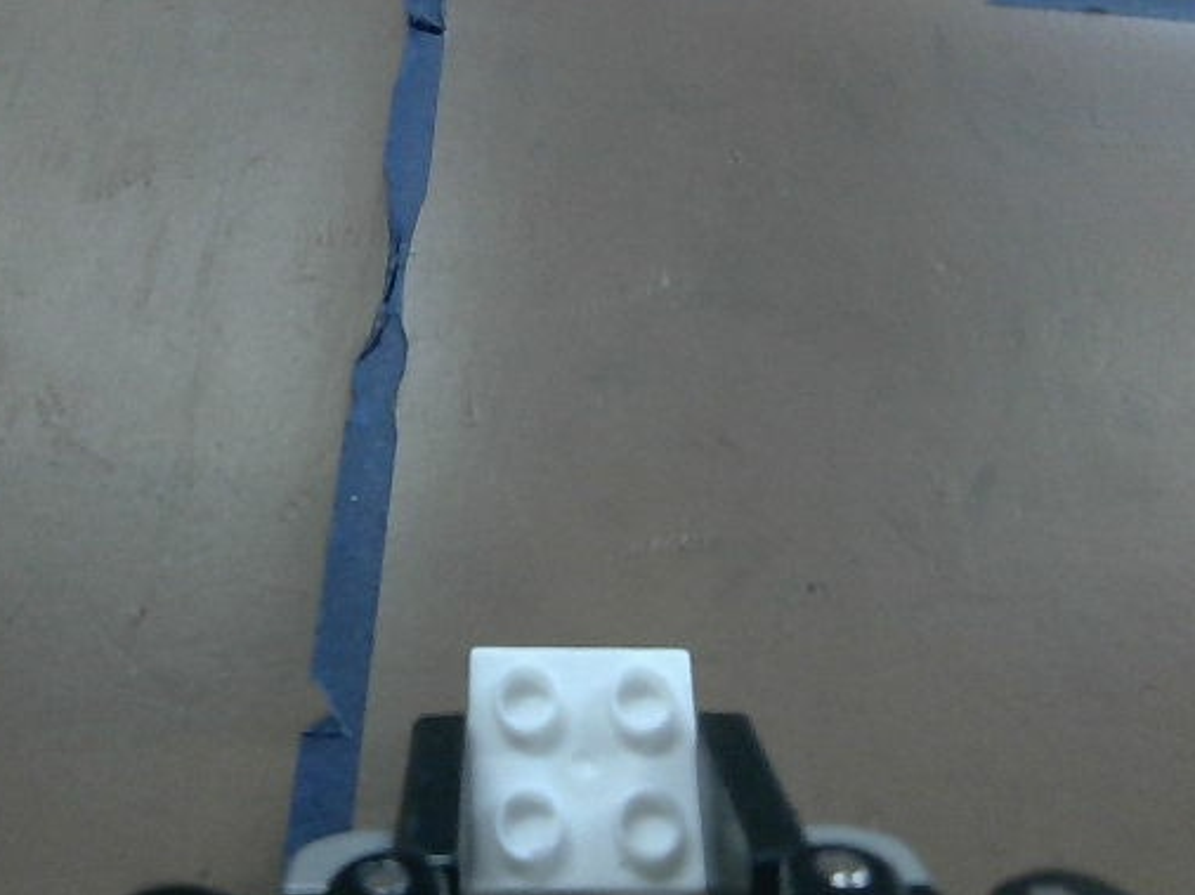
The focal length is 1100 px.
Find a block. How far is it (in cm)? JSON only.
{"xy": [582, 801], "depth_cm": 14.8}
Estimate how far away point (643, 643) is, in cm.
18.9
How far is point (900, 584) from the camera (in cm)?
19.6
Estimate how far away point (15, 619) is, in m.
0.185
